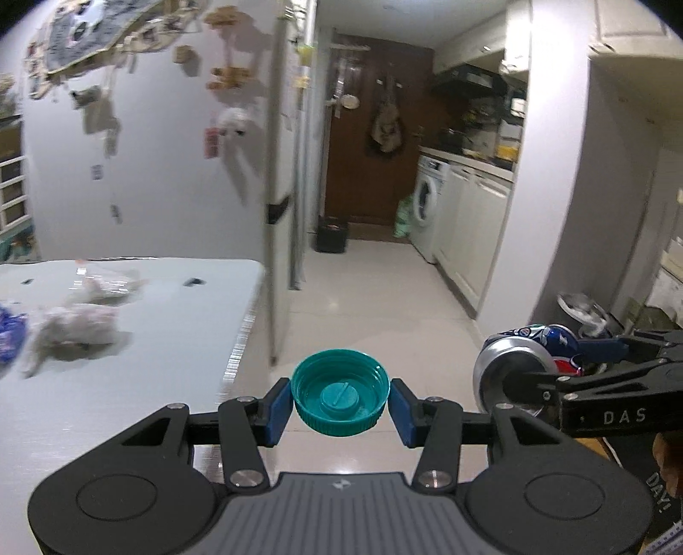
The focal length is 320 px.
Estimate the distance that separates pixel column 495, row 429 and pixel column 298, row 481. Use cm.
6.1cm
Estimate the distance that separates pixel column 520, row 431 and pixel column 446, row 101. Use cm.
330.1cm
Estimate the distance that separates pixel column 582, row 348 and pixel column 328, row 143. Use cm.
292.1cm
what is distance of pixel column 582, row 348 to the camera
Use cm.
18.7cm
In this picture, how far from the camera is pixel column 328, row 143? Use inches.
103.6in
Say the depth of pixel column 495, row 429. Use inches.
3.3in
